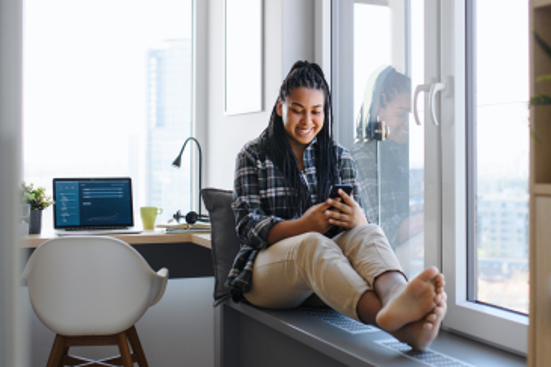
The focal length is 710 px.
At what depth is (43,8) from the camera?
146 inches

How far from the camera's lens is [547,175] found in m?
1.06

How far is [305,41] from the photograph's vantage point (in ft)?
9.71

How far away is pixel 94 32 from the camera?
3801 mm

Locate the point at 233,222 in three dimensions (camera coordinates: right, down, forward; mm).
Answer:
(-149, 140, 2574)

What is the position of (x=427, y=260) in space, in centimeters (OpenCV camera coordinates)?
(46, 24, 213)

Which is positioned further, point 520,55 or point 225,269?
point 225,269

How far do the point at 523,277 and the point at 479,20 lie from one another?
0.72 metres

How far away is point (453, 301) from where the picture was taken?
79.4 inches

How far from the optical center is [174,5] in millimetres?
3902

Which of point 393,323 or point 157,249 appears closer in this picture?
point 393,323

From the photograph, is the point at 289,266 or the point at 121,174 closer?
the point at 289,266

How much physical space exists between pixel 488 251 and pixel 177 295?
1.87 metres

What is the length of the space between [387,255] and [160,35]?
2.40 m

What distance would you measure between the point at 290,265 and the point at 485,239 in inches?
22.7

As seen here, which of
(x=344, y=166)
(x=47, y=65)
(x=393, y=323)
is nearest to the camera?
(x=393, y=323)

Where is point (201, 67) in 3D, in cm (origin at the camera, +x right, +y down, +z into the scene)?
(-40, -64, 391)

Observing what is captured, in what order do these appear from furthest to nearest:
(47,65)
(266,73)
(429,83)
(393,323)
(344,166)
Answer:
1. (47,65)
2. (266,73)
3. (344,166)
4. (429,83)
5. (393,323)

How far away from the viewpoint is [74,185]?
3.47m

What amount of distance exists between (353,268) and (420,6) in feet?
2.79

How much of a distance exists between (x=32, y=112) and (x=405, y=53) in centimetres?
218

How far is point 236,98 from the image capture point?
3427mm

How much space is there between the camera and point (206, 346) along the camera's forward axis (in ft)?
11.4
